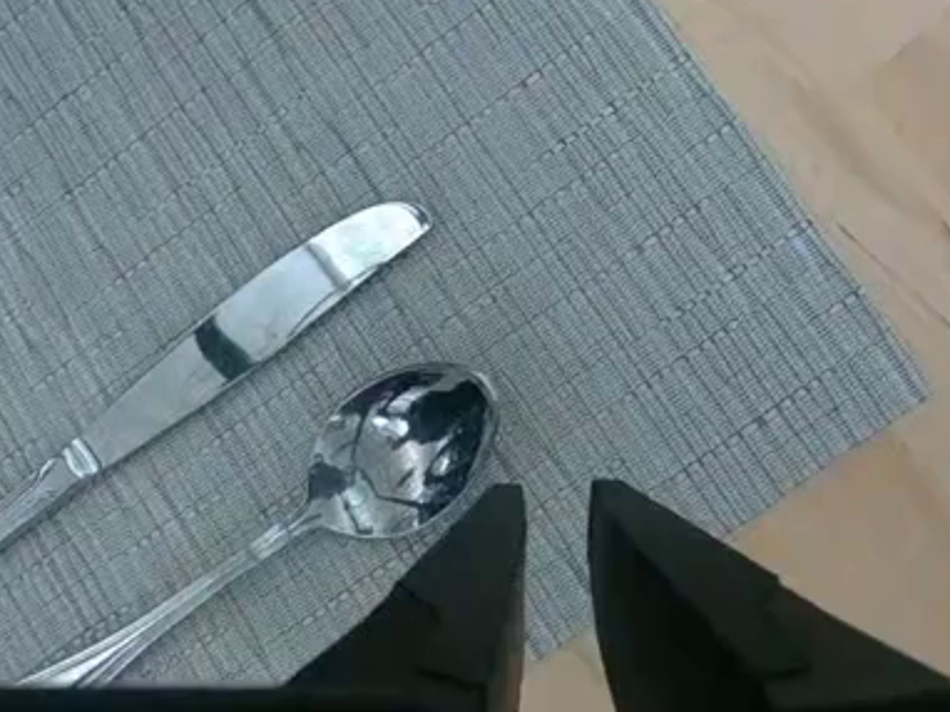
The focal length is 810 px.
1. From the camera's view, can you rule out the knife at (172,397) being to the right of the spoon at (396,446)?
yes
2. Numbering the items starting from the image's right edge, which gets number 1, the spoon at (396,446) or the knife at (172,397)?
the spoon
